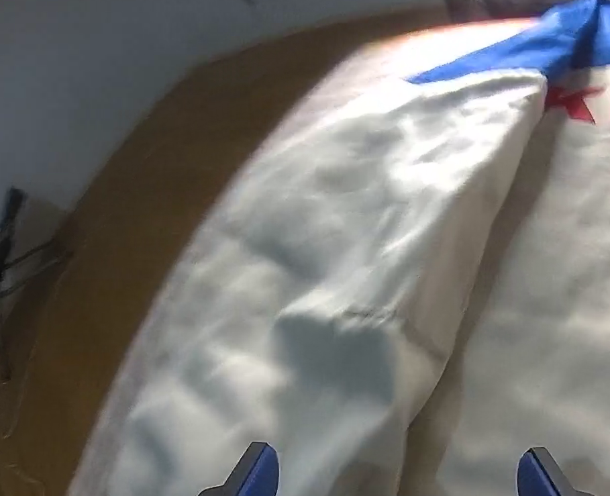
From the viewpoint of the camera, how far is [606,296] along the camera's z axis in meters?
0.140

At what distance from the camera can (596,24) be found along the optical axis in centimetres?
25.9

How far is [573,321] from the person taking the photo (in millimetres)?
142

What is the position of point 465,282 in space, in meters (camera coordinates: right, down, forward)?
(0.071, 0.014, 0.175)

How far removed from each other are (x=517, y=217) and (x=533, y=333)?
0.066 metres

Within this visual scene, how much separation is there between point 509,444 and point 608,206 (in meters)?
0.128

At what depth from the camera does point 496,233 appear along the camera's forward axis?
0.191 metres

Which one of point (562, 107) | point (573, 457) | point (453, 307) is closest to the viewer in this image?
point (573, 457)

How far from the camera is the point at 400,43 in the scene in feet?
1.374

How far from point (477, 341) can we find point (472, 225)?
55mm

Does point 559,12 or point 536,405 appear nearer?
point 536,405

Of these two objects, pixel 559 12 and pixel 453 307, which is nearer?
pixel 453 307

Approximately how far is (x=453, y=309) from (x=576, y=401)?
0.216ft

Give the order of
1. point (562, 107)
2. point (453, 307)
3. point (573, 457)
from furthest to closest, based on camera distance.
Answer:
point (562, 107) → point (453, 307) → point (573, 457)

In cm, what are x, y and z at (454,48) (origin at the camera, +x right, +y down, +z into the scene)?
(12.9, -19.8, 34.7)

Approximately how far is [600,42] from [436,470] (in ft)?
1.111

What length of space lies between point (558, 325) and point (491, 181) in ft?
0.262

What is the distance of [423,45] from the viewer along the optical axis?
38.5 centimetres

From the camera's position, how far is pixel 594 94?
217mm

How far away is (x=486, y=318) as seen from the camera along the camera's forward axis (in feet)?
0.545

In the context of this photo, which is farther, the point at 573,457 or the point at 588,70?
the point at 588,70

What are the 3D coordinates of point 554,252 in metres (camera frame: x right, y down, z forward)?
(0.114, -0.002, 0.166)

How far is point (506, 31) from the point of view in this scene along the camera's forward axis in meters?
0.328
